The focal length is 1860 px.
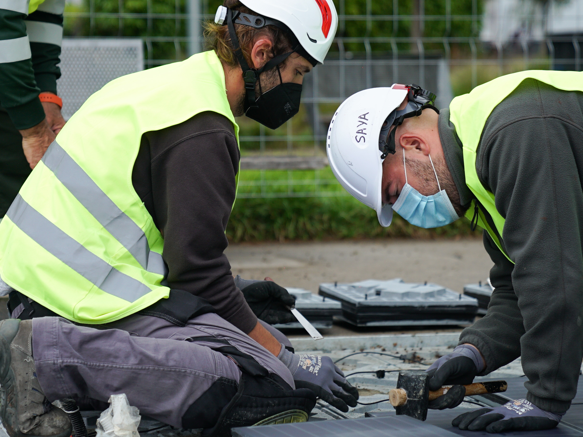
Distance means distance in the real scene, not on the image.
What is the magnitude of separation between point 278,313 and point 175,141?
1992mm

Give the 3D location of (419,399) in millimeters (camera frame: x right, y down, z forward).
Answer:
(369, 524, 5394)

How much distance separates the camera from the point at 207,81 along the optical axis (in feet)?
17.2

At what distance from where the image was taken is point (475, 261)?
12.6 meters

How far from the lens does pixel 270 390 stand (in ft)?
17.1

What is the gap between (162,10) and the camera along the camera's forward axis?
19791mm

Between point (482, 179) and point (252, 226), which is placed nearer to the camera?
point (482, 179)

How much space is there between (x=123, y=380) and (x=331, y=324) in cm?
329

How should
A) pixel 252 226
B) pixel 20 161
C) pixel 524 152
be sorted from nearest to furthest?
pixel 524 152
pixel 20 161
pixel 252 226

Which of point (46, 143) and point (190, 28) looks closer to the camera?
point (46, 143)

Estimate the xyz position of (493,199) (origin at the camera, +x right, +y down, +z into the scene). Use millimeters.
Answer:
(557, -53, 5158)

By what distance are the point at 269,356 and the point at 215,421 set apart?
362 millimetres

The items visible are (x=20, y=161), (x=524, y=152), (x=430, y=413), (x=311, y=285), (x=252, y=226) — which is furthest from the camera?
(x=252, y=226)

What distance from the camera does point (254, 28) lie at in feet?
18.0

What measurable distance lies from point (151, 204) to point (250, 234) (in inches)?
347

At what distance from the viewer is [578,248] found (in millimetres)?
4782

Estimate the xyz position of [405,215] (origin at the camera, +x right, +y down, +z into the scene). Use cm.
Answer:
(34, -1, 552)

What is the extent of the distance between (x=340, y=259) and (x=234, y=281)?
23.1 feet

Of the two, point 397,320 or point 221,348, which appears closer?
point 221,348

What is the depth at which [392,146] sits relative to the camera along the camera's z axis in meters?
5.35

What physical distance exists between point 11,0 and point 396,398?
1929mm

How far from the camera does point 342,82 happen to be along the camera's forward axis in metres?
13.8

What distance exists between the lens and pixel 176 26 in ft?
42.0
